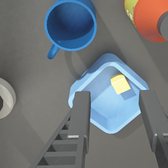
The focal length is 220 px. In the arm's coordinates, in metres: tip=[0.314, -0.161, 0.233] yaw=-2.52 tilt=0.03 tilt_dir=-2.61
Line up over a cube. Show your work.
Cube: pixel (120, 83)
Where the gripper would land: (98, 3)
Offset right in the image ≈ 0.034 m
Offset up in the image ≈ -0.134 m
Image right, in the arm's axes = (cos(yaw), sin(yaw)) = (cos(-2.52), sin(-2.52)) = (-0.813, -0.582)
Image up, in the arm's axes = (-sin(yaw), cos(yaw)) = (0.582, -0.813)
Move = offset right * image right + offset up * image up = 0.034 * (-0.813, -0.582) + (-0.134) * (0.582, -0.813) = (-0.106, 0.089) m
New position = tip + move = (0.314, -0.161) + (-0.106, 0.089) = (0.208, -0.072) m
Length of the move = sqrt((-0.106)^2 + 0.089^2) = 0.138 m
Lined up before moving (within 0.02 m)? 0.138 >= 0.02, so no
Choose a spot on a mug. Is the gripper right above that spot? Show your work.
Mug: pixel (70, 23)
Where the gripper would land: (98, 3)
Offset right in the image ≈ -0.048 m
Offset up in the image ≈ -0.031 m
Image right, in the arm's axes = (cos(yaw), sin(yaw)) = (cos(-2.52), sin(-2.52)) = (-0.813, -0.582)
Image up, in the arm's axes = (-sin(yaw), cos(yaw)) = (0.582, -0.813)
Move = offset right * image right + offset up * image up = -0.048 * (-0.813, -0.582) + (-0.031) * (0.582, -0.813) = (0.021, 0.053) m
New position = tip + move = (0.314, -0.161) + (0.021, 0.053) = (0.335, -0.108) m
Length of the move = sqrt(0.021^2 + 0.053^2) = 0.057 m
Lined up (within 0.02 m)? 0.057 >= 0.02, so no
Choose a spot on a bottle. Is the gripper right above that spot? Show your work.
Bottle: pixel (157, 12)
Where the gripper would land: (98, 3)
Offset right in the image ≈ 0.060 m
Offset up in the image ≈ 0.010 m (as if seen from straight overhead; perspective puts the point's pixel below the landing spot)
Image right, in the arm's axes = (cos(yaw), sin(yaw)) = (cos(-2.52), sin(-2.52)) = (-0.813, -0.582)
Image up, in the arm's axes = (-sin(yaw), cos(yaw)) = (0.582, -0.813)
Move = offset right * image right + offset up * image up = 0.060 * (-0.813, -0.582) + 0.010 * (0.582, -0.813) = (-0.043, -0.043) m
New position = tip + move = (0.314, -0.161) + (-0.043, -0.043) = (0.271, -0.204) m
Length of the move = sqrt((-0.043)^2 + (-0.043)^2) = 0.061 m
Lined up (within 0.02 m)? 0.061 >= 0.02, so no
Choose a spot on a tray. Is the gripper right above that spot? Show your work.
Tray: pixel (105, 97)
Where the gripper would land: (98, 3)
Offset right in the image ≈ 0.010 m
Offset up in the image ≈ -0.180 m
Image right, in the arm's axes = (cos(yaw), sin(yaw)) = (cos(-2.52), sin(-2.52)) = (-0.813, -0.582)
Image up, in the arm's axes = (-sin(yaw), cos(yaw)) = (0.582, -0.813)
Move = offset right * image right + offset up * image up = 0.010 * (-0.813, -0.582) + (-0.180) * (0.582, -0.813) = (-0.113, 0.141) m
New position = tip + move = (0.314, -0.161) + (-0.113, 0.141) = (0.201, -0.020) m
Length of the move = sqrt((-0.113)^2 + 0.141^2) = 0.181 m
Lined up (within 0.02 m)? 0.181 >= 0.02, so no
